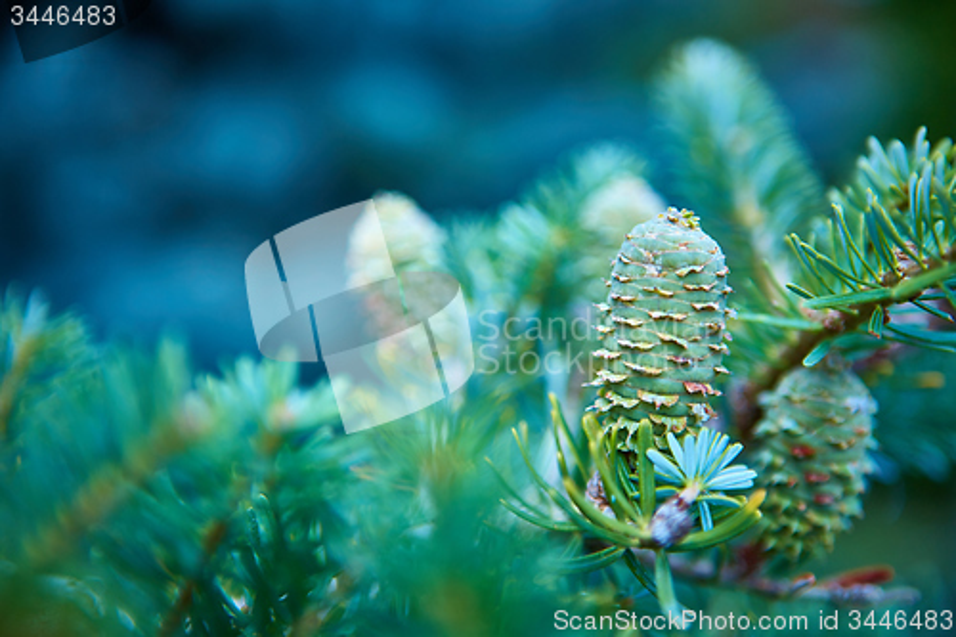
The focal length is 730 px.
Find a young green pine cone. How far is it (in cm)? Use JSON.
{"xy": [662, 329], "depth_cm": 18.7}
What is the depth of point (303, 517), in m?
0.168
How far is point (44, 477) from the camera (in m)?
0.138
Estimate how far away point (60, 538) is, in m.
0.134
